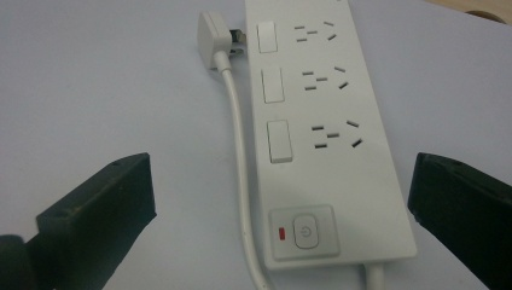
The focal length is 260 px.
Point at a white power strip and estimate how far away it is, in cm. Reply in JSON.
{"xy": [330, 145], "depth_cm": 16.9}
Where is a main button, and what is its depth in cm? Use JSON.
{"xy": [304, 232], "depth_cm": 15.1}
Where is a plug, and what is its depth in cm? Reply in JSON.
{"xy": [214, 39], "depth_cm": 19.8}
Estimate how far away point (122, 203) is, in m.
0.074
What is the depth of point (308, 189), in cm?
16.0
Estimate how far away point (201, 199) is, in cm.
18.8
